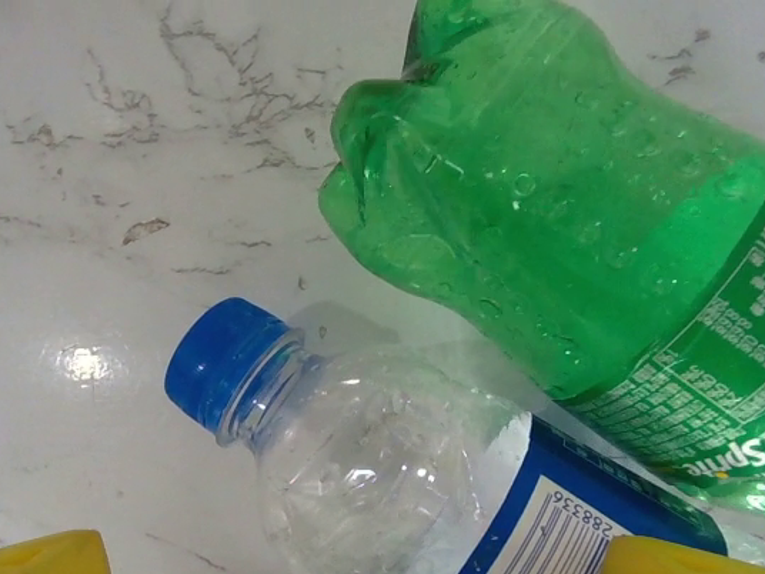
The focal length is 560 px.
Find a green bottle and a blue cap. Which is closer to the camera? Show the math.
Green bottle: at (567, 242), depth ≈ 9.2 cm
Blue cap: at (226, 370), depth ≈ 12.2 cm
Compare the depths: 9.2 < 12.2
Answer: green bottle
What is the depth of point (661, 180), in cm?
9.0
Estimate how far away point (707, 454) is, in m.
0.093
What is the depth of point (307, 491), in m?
0.112
